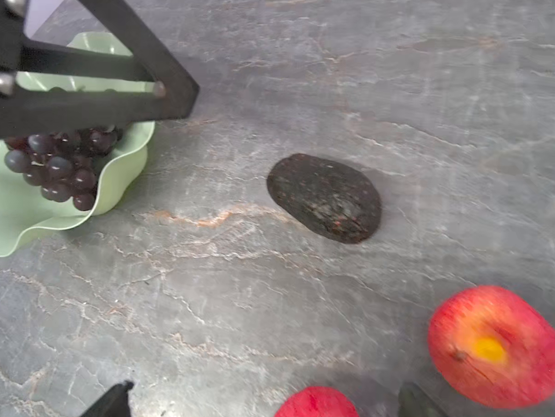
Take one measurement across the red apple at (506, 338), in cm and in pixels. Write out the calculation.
Actual size ≈ 5.0 cm
Edge pixels: (456, 389), (535, 310)
Apparent size = √((535 - 456)² + (389 - 310)²) = 112 px
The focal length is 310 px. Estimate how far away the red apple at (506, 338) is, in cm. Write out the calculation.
Distance from the camera = focal length · actual size / apparent size = 310 · 5.0 / 112 = 13.8 cm
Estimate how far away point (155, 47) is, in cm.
11.5
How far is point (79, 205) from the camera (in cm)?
28.8
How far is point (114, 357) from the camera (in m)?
0.25
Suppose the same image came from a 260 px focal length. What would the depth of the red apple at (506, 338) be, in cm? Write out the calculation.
Distance from the camera = focal length · actual size / apparent size = 260 · 5.0 / 112 = 11.6 cm
